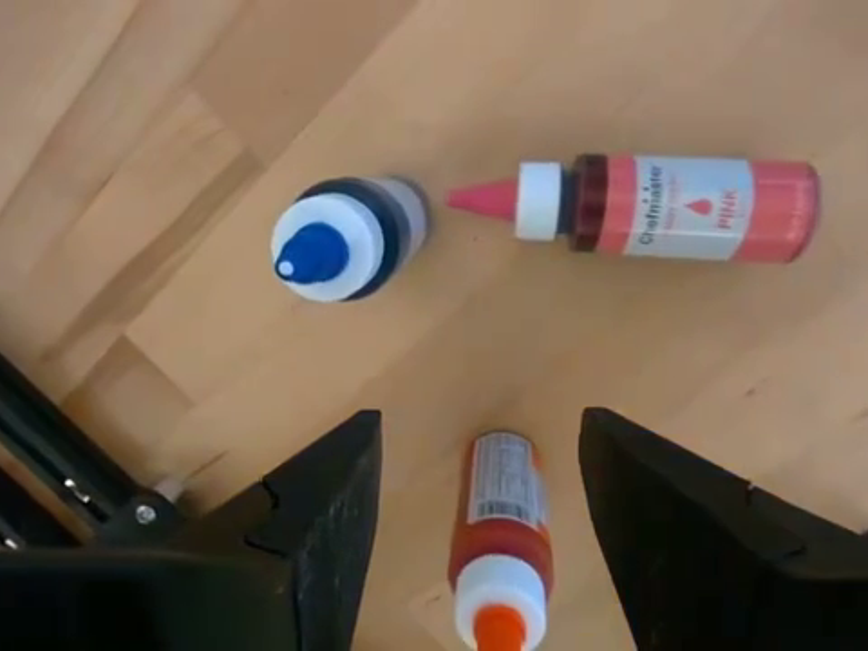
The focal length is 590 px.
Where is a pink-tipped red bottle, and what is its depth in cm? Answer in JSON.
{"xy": [697, 208], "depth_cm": 18.9}
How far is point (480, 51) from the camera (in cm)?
21.4
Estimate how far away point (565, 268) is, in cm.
23.1
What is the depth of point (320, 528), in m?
0.069
